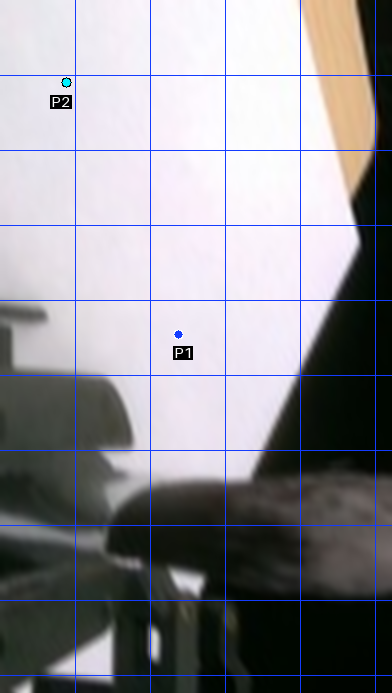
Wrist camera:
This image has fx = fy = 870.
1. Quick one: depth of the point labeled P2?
~0.34 meters.
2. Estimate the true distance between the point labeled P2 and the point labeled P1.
~0.15 meters.
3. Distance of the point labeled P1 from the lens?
~0.45 meters.
